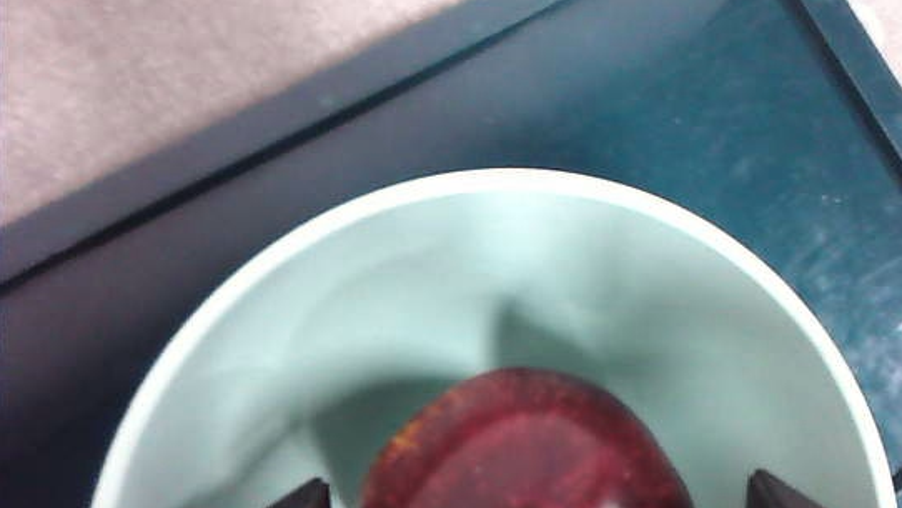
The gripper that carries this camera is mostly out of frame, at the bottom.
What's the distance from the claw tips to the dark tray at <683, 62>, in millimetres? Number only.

122

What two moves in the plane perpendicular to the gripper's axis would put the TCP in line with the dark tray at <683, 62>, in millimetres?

35 to the right; 63 up

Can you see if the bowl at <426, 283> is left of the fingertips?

yep

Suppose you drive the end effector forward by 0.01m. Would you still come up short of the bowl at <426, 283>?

yep

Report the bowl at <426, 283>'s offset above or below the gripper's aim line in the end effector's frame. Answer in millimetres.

27 up

